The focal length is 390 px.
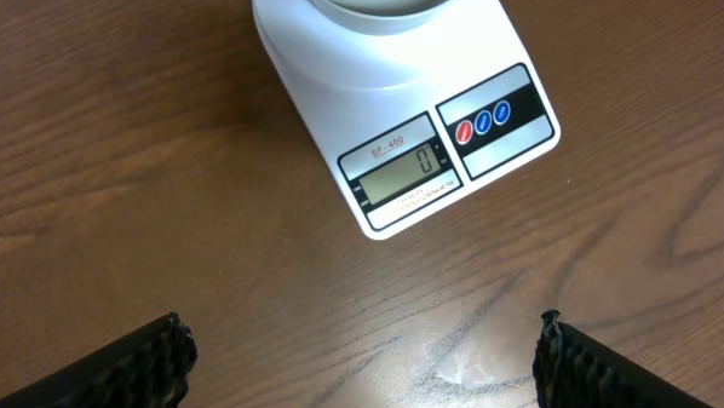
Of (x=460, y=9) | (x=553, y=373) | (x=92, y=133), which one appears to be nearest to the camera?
(x=553, y=373)

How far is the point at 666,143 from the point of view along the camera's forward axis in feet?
0.924

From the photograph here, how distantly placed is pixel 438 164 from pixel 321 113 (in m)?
0.083

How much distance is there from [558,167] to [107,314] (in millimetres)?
329

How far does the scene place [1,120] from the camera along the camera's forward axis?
268 mm

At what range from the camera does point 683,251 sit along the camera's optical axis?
0.917 ft

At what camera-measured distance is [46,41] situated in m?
0.270

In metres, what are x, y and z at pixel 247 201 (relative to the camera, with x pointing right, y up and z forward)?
(-0.078, 0.002, 0.271)

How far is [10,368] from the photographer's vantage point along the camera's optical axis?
263mm

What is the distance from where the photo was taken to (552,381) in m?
0.095

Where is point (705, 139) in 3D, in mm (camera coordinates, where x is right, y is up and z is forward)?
(253, 47, 283)

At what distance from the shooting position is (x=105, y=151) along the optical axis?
0.269 metres

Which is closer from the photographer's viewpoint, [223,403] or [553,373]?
[553,373]

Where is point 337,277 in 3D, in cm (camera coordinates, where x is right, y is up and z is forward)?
(-1.7, -5.1, 27.1)

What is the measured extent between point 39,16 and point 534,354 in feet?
1.363

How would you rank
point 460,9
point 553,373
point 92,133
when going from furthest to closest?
point 92,133 > point 460,9 > point 553,373

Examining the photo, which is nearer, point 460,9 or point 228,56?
point 460,9

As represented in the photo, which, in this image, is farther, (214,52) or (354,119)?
(214,52)

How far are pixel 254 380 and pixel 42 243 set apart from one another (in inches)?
6.70

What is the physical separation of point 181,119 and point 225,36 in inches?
2.57

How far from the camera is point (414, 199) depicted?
0.258m

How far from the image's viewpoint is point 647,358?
0.276m

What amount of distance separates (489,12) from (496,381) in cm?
25.2
